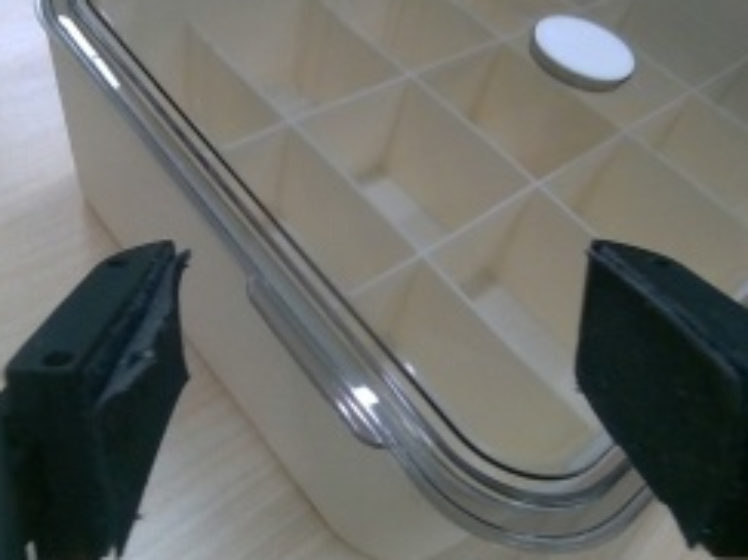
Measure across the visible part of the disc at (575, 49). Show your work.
Actual size: about 3.5 cm
Endpoints: (534, 29), (630, 77)
Apparent size = sqrt((630 - 534)^2 + (77 - 29)^2) = 107 px
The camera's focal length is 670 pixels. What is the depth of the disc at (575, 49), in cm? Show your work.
Depth = focal length * actual size / apparent size = 670 * 3.5 / 107 = 21.9 cm
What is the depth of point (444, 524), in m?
0.15
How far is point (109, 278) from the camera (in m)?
0.09
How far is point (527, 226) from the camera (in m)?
0.23
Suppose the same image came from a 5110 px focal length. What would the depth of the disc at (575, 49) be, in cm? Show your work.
Depth = focal length * actual size / apparent size = 5110 * 3.5 / 107 = 167.1 cm
